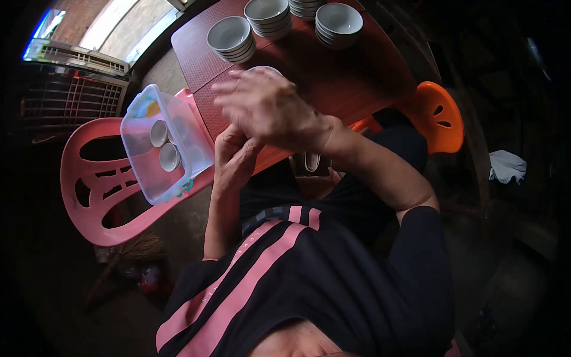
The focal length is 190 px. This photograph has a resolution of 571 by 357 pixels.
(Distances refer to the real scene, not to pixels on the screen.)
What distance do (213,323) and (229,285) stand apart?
0.061 m

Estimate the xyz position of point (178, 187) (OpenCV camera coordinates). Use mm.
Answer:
(-279, 24, 431)

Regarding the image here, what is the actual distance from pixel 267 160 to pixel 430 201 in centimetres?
36.6

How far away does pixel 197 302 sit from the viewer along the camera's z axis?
18.4 centimetres

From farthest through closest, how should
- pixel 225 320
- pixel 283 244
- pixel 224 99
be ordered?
pixel 283 244 > pixel 224 99 > pixel 225 320

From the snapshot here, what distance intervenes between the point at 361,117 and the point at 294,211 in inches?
10.83

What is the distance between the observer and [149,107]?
46.2 cm

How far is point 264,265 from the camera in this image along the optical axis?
0.784 ft

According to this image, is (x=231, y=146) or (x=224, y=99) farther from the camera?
(x=231, y=146)

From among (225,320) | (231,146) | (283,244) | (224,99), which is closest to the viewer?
(225,320)

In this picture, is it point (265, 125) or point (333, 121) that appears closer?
point (265, 125)

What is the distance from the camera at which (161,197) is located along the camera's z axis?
0.440 metres

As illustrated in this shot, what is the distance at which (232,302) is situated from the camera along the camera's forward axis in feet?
0.612

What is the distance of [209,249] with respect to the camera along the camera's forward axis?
1.115 feet

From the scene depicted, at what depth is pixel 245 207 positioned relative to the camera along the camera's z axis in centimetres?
51.4

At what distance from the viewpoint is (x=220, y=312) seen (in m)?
0.173

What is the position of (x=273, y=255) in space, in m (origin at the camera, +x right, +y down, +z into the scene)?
(-0.017, 0.113, 0.257)

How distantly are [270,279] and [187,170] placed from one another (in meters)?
0.338

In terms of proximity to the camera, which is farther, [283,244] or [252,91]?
[283,244]

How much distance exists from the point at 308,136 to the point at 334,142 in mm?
32

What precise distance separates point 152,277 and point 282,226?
135.0 centimetres

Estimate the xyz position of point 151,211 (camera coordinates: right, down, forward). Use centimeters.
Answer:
(-43.7, 11.0, 48.9)

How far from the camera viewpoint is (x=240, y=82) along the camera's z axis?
0.666 feet
